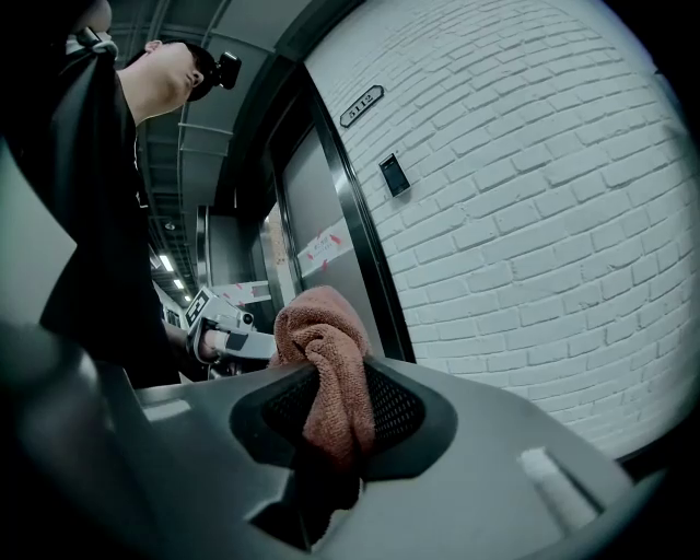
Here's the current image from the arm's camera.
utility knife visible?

Nope.

am i right that pixel column 329, row 198 is further from camera than the reddish-brown cloth

Yep.

Report the depth value at pixel column 232, row 229. Answer in centimetres.

187.2

